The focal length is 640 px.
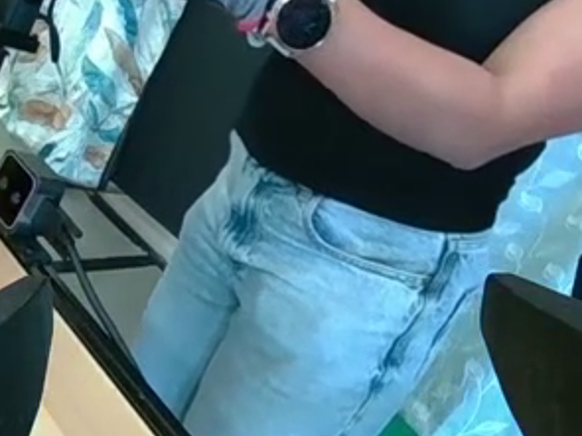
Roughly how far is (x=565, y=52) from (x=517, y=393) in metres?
0.431

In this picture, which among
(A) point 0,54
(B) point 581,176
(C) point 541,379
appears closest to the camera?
(C) point 541,379

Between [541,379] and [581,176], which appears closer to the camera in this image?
[541,379]

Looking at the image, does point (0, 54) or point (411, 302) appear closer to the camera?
point (411, 302)

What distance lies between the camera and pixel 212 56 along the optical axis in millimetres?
2181

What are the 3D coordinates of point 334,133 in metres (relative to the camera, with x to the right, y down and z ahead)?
(0.038, -0.079, 0.598)

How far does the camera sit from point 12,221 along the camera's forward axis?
0.428 m

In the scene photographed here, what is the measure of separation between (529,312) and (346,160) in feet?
1.652

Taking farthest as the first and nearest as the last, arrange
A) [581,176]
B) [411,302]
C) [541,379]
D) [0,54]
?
[581,176], [0,54], [411,302], [541,379]

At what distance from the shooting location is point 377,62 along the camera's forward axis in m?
0.453

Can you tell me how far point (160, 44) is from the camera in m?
2.219

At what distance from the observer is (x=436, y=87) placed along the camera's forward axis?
1.531 feet

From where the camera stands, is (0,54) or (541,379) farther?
(0,54)

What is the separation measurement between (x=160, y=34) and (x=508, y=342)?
2.263m

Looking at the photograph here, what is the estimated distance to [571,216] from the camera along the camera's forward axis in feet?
3.053

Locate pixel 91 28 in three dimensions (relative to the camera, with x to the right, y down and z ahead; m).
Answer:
(-0.712, -0.676, 2.193)

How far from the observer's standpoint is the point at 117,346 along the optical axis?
15.30 inches

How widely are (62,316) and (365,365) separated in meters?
0.346

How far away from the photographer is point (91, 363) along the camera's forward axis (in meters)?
0.363

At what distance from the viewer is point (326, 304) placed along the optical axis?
0.630m

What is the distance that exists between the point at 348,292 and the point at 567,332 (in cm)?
53.9

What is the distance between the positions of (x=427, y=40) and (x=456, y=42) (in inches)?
0.91

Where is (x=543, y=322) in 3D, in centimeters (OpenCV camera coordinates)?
(3.5, 1.5, 9.5)
